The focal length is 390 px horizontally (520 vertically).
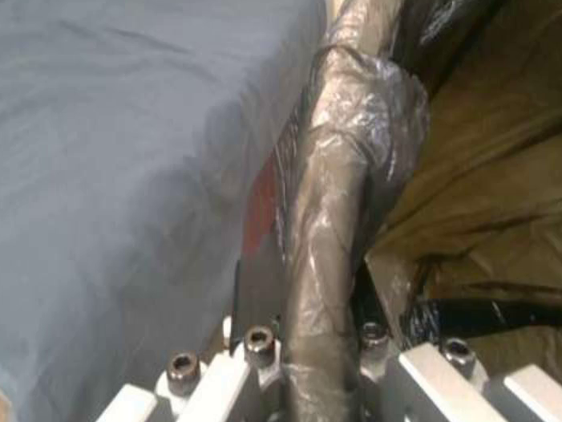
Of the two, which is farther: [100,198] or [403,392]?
[100,198]

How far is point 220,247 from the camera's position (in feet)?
1.668

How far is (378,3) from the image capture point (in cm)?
12.5

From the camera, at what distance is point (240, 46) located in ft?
1.965

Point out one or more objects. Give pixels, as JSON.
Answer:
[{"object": "trash bin", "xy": [324, 244]}]

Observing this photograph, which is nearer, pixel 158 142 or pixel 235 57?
pixel 158 142

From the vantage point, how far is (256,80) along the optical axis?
56.2 cm

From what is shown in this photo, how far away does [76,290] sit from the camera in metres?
0.323

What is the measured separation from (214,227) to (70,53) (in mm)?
328

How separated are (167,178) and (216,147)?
8.0 centimetres

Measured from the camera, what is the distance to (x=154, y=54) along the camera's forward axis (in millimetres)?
580

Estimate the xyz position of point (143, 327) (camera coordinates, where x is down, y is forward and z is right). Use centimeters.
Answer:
(8.6, 37.6, -13.5)

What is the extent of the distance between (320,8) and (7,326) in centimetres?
66.9

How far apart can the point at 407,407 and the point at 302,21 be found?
676mm

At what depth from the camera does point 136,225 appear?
38.0cm

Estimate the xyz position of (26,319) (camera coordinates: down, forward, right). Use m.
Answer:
(0.064, 0.296, -0.201)

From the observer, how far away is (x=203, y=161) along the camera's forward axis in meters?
0.458

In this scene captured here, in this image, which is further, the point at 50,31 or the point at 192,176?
the point at 50,31
